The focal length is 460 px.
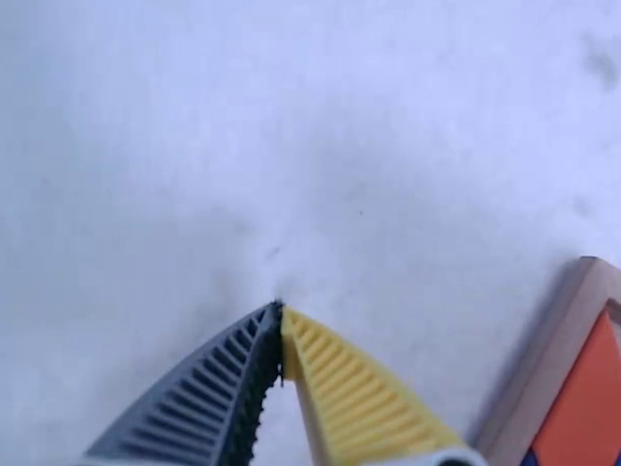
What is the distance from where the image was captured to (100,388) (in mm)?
151

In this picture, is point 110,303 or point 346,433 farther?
point 110,303

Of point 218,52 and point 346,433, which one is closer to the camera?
point 346,433

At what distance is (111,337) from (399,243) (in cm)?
10.1

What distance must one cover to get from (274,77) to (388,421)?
0.119 meters

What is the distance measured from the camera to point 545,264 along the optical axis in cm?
15.8

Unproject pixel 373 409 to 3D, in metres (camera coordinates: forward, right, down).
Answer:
(0.094, 0.013, 0.036)

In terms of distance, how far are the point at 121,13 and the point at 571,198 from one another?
167mm

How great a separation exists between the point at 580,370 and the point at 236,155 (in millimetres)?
135

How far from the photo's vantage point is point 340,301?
0.155 meters

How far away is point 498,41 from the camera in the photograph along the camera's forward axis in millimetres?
164

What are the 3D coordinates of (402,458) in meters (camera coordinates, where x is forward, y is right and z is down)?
(0.081, 0.016, 0.040)

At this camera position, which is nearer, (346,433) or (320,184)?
(346,433)

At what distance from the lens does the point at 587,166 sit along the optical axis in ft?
0.531

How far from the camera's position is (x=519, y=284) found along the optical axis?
15.8 cm

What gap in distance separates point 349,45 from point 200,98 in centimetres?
5.5

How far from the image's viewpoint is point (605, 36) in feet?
0.544

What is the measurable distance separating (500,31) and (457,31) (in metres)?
0.016

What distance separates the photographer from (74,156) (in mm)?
158

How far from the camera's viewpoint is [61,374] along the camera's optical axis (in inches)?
5.95

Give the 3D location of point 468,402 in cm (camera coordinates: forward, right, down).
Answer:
(15.3, 5.2, 5.6)
